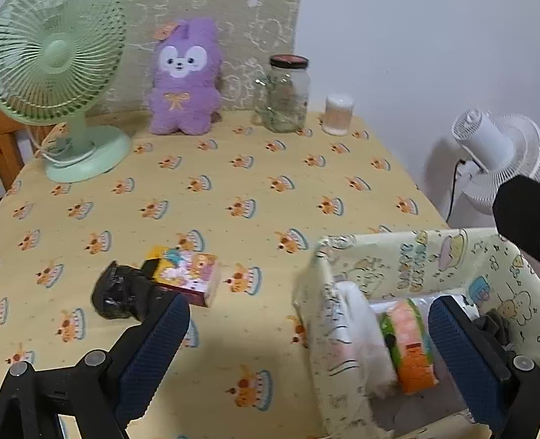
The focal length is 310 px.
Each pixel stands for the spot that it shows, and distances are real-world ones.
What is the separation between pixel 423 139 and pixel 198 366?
793 mm

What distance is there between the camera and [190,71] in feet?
1.610

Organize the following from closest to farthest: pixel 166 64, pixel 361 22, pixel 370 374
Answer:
pixel 370 374
pixel 166 64
pixel 361 22

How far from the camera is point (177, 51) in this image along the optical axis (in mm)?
484

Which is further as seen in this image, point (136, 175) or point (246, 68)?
point (246, 68)

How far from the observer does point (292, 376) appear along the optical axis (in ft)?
0.778

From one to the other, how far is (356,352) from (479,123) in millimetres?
636

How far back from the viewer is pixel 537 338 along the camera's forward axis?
0.175m

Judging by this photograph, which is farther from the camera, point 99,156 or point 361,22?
point 361,22

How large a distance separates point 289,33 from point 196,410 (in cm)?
63.7

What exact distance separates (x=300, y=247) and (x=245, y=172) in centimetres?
16.9

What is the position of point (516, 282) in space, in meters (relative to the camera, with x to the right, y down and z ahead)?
(0.218, 0.060, 0.209)

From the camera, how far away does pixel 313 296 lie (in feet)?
0.706

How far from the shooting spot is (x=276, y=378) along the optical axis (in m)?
0.236

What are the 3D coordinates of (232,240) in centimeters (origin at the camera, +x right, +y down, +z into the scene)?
(-4.3, 2.5, 35.5)

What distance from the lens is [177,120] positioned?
1.725 ft

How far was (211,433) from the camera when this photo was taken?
19.5cm

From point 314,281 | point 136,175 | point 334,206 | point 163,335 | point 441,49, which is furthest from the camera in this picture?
point 441,49

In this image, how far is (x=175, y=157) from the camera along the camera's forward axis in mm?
486

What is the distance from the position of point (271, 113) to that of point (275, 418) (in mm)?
498

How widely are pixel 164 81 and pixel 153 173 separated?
0.182 meters

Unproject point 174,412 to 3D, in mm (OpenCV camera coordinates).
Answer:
(-80, 153, 206)

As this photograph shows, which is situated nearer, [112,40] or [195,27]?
[112,40]
